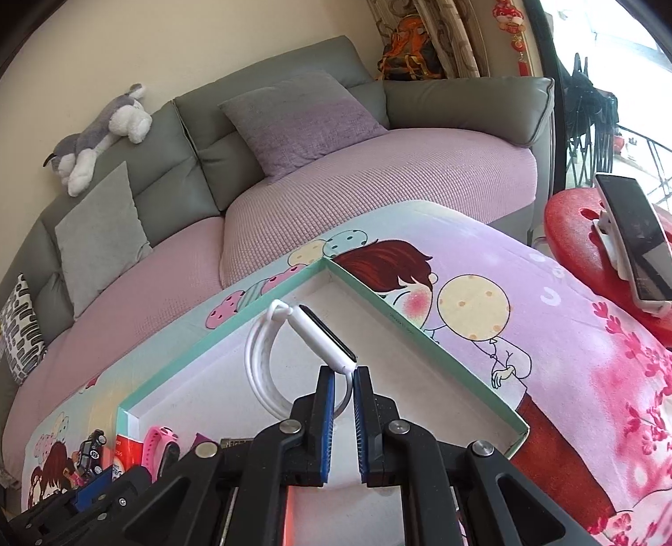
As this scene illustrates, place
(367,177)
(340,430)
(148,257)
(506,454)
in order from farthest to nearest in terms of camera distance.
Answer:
(148,257)
(367,177)
(340,430)
(506,454)

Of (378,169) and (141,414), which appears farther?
(378,169)

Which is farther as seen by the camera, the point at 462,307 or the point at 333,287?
the point at 333,287

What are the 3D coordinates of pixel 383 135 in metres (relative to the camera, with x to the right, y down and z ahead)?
(0.148, -0.441, 0.779)

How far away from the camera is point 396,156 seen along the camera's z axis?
0.563 m

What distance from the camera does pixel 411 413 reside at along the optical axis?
0.151 m

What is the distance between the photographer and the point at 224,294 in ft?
1.139

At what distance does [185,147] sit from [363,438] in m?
1.087

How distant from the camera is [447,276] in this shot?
0.227 m

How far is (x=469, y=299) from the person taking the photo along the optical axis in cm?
19.8

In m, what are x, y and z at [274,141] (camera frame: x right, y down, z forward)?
(-0.173, -0.377, 0.701)

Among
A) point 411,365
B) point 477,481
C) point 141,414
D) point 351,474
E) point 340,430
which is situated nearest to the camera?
point 477,481

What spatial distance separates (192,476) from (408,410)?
0.141 meters

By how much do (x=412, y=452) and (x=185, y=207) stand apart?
945 millimetres

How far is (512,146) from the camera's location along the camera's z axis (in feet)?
1.752

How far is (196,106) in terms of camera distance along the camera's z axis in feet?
2.549

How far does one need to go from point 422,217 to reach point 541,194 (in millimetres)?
623

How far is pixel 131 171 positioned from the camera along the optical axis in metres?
0.728

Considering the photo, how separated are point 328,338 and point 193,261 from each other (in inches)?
20.29

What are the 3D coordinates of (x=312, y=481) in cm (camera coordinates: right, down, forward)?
(-0.6, 5.5, 5.6)

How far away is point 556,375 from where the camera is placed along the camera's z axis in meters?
0.125

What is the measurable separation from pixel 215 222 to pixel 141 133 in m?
0.477
